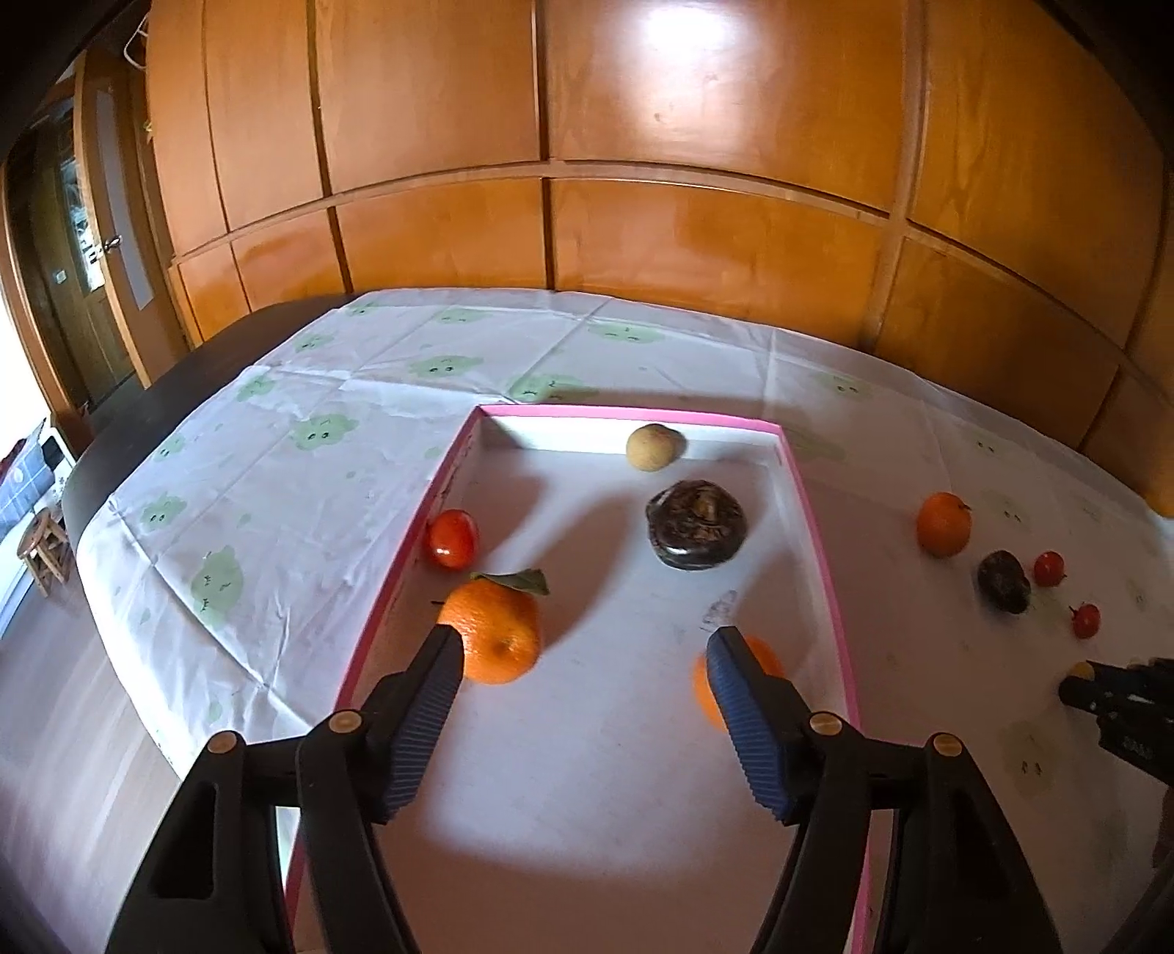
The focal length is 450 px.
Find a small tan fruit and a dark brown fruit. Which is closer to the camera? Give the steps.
Small tan fruit: pixel (651, 445), depth ≈ 24.7 cm
Dark brown fruit: pixel (698, 523), depth ≈ 20.0 cm
Depths: 20.0 < 24.7
Answer: dark brown fruit
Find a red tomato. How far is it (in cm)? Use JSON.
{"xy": [453, 538], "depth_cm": 20.0}
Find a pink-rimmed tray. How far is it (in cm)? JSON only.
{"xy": [612, 636], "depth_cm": 18.9}
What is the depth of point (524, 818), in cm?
13.5
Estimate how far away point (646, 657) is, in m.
0.181
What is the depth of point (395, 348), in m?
0.401
